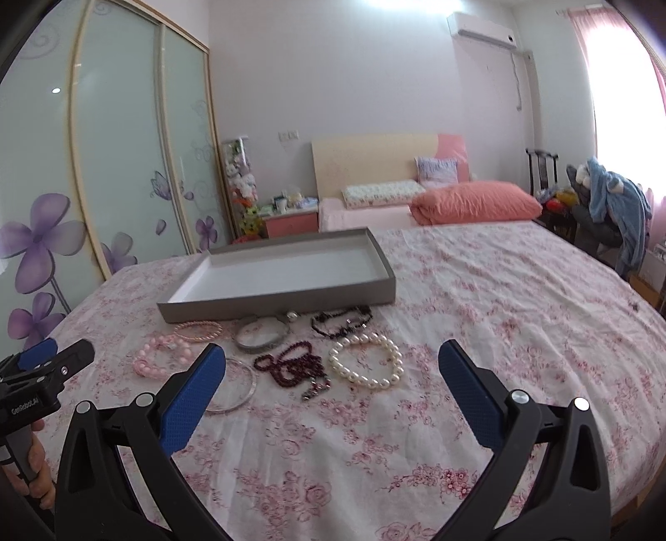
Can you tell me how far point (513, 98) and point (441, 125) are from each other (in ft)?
3.70

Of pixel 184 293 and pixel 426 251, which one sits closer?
pixel 184 293

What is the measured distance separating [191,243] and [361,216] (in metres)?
1.20

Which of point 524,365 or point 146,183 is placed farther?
point 146,183

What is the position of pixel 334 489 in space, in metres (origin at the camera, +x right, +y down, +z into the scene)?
(0.001, 0.143, 0.123)

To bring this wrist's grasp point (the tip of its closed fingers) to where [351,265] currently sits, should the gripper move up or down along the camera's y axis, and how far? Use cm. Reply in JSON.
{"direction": "up", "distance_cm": 4.4}

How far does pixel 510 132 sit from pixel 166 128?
321.8 centimetres

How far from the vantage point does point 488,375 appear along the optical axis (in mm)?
71

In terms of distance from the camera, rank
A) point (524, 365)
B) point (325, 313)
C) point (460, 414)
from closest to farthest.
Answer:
point (460, 414)
point (524, 365)
point (325, 313)

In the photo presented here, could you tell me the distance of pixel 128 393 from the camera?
19.4 centimetres

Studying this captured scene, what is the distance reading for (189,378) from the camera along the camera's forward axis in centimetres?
7.4

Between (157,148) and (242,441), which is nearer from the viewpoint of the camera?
(242,441)

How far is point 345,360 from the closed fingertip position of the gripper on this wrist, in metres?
0.12

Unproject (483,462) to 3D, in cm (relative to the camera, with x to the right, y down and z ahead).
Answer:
(10.4, 13.2, 11.6)

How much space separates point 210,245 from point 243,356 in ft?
6.20

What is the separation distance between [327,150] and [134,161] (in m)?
1.59

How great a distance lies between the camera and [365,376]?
0.21 metres

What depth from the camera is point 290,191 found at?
2.27 m

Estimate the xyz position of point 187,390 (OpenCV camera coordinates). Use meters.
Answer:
(-0.049, 0.040, 0.069)

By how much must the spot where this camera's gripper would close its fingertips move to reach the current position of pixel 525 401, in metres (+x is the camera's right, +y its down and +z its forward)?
(0.057, 0.003, -0.076)

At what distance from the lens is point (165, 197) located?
1.33m

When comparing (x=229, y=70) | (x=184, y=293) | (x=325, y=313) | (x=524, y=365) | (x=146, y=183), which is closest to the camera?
(x=524, y=365)

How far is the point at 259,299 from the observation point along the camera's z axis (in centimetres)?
29.6

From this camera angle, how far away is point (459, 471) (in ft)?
0.38

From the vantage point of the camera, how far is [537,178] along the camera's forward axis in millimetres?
1848

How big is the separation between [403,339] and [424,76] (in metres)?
2.64

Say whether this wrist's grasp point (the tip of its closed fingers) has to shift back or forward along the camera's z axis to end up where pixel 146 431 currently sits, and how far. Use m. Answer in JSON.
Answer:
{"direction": "back", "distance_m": 0.084}
